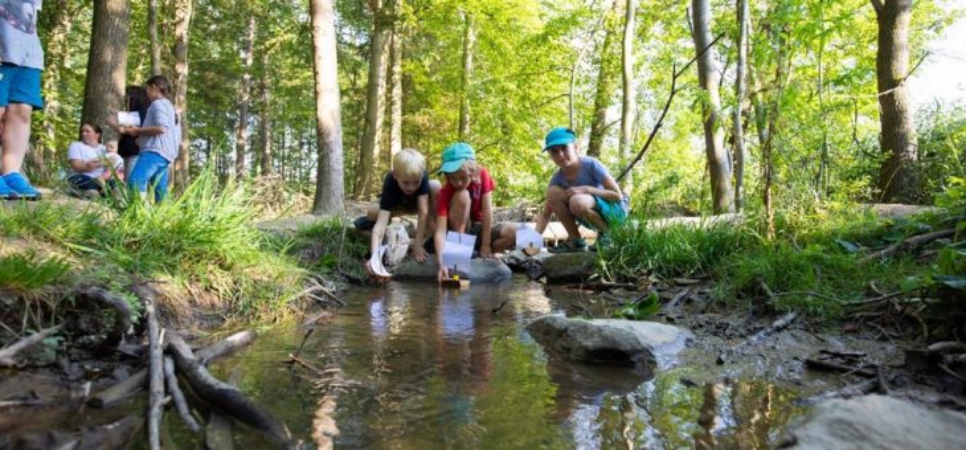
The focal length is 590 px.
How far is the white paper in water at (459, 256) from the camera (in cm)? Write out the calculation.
Edge pixels: (469, 233), (462, 275)
True span ≈ 36.9 cm
Span in pixels = √((469 − 462)² + (275 − 233)²) = 43 px
Distance = focal length × true span ÷ span in pixels = 590 × 36.9 ÷ 43 = 506.3 cm
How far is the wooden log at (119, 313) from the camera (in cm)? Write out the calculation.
Edge pixels: (88, 286), (116, 345)
True span ≈ 25.1 cm
Span in pixels = √((116 − 88)² + (345 − 286)²) = 65 px
Distance = focal length × true span ÷ span in pixels = 590 × 25.1 ÷ 65 = 227.8 cm
